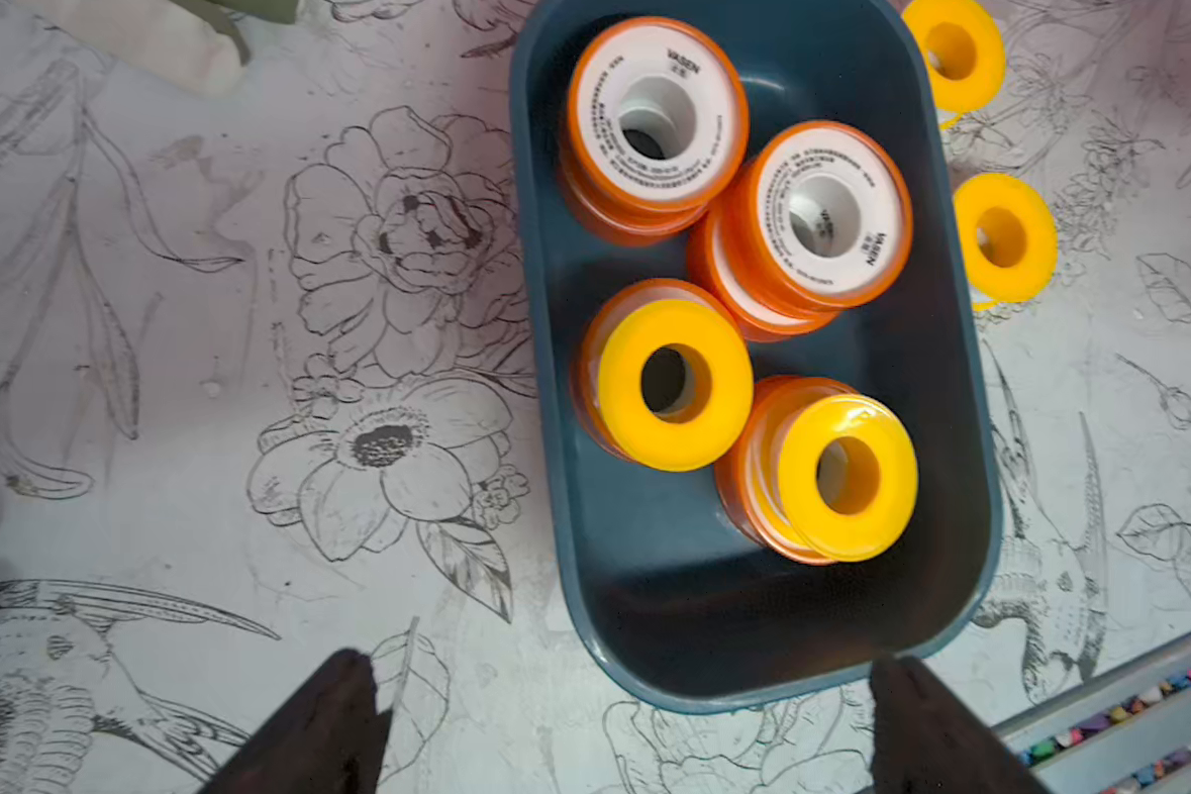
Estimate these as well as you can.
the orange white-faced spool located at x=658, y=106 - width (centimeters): 7.1
